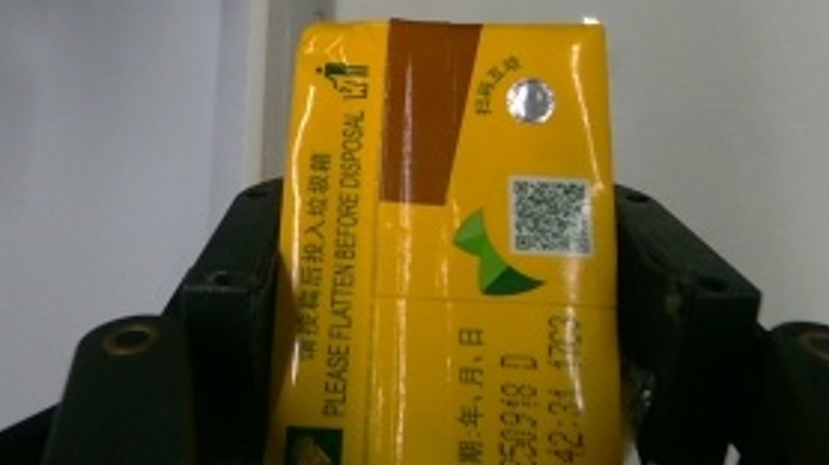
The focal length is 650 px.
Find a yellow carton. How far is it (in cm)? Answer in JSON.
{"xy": [448, 397], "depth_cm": 6.8}
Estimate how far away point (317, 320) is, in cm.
7.2
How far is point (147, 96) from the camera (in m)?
0.194
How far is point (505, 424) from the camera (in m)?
0.068
